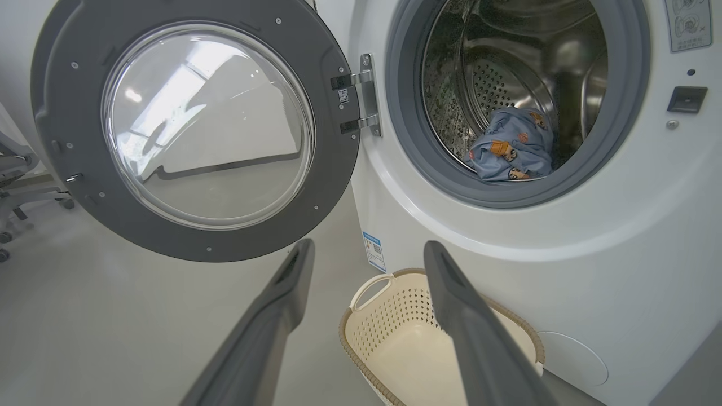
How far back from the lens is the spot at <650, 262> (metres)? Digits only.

0.264

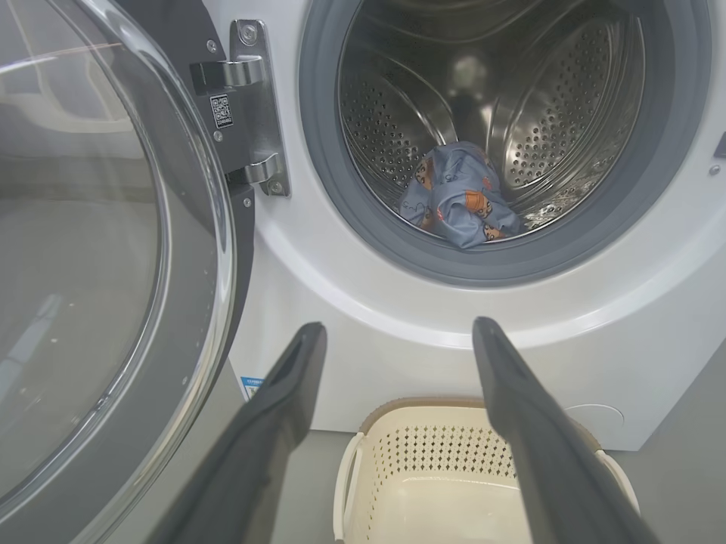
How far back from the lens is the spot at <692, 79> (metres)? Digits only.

0.234

